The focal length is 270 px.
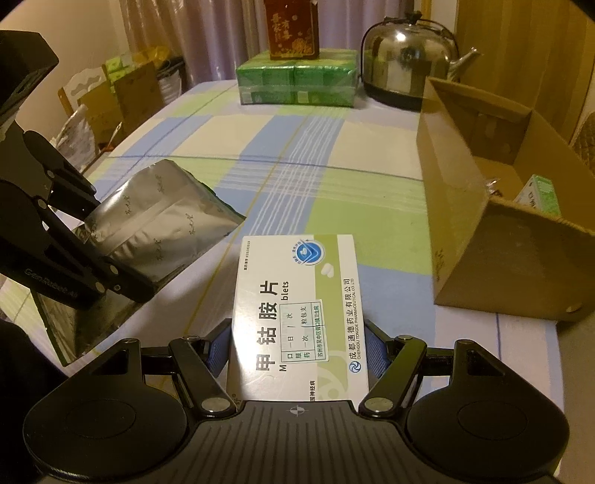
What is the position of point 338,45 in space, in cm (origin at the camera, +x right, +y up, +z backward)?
(23.6, 114.9, -117.7)

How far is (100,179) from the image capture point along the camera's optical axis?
433mm

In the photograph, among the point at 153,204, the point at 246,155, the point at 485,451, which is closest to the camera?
the point at 485,451

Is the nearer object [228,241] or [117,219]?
[117,219]

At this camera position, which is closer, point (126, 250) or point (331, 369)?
point (331, 369)

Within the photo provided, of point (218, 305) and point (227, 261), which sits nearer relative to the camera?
point (218, 305)

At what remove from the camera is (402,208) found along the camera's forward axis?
327mm

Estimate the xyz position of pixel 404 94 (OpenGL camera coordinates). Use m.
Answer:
(0.238, 0.357, -0.498)

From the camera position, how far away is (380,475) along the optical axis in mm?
36

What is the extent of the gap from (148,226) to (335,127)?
41.0 cm

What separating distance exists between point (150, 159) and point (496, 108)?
2.046 feet

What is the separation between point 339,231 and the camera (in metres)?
0.306

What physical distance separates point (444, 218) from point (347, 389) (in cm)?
20.0

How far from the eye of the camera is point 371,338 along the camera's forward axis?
120 millimetres

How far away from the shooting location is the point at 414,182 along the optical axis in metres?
0.359

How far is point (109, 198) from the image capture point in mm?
164

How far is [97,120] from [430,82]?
4.395ft

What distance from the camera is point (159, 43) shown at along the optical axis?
1262mm

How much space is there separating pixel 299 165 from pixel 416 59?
1.292 ft

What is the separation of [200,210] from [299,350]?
0.129 metres

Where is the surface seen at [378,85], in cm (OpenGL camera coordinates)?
(19.1, 39.5, -53.1)

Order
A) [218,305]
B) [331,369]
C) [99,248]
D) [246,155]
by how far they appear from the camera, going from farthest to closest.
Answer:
1. [246,155]
2. [218,305]
3. [99,248]
4. [331,369]

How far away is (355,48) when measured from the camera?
3.820ft
